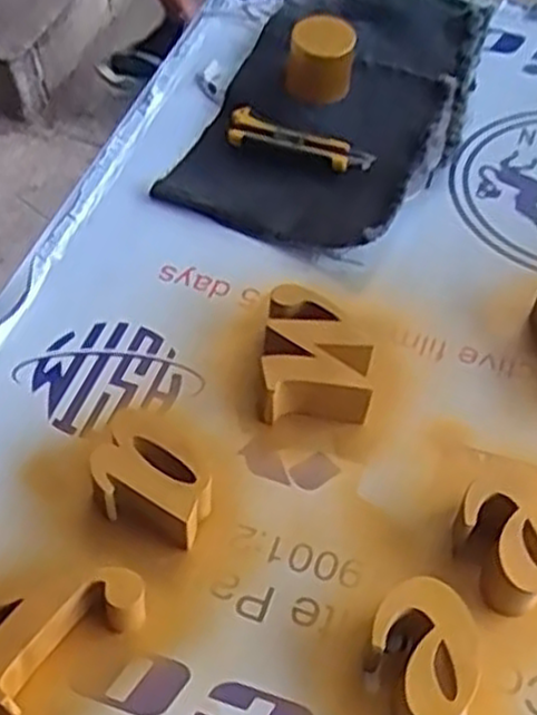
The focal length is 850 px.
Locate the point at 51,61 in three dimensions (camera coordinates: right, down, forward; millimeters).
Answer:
(-622, -831, 2548)

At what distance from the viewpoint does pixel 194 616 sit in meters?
0.549

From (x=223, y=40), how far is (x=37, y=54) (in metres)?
1.598

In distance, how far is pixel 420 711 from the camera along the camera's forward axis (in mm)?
475

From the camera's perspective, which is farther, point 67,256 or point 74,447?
point 67,256

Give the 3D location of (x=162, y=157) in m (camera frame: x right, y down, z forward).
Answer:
(-0.110, -0.200, 0.900)

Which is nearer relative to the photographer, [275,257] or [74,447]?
[74,447]

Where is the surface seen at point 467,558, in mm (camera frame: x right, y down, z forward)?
(141, 142, 589)

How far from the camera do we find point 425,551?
59.4 cm

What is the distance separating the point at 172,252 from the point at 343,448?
0.889 feet

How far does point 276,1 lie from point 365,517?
743mm

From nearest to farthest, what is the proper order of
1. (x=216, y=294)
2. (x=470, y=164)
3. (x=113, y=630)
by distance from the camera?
(x=113, y=630) < (x=216, y=294) < (x=470, y=164)

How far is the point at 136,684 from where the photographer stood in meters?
0.514

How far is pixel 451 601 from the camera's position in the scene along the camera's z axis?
52.4 cm

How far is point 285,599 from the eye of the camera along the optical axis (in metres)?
0.561

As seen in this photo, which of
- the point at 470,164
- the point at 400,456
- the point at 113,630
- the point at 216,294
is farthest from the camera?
the point at 470,164

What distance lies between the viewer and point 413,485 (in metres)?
0.622

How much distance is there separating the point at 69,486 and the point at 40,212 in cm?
160.6

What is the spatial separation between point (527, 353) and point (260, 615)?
0.326 m

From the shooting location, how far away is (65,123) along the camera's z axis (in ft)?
8.307

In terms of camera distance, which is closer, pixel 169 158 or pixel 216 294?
pixel 216 294

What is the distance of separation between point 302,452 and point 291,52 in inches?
19.72

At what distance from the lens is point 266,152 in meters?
0.880
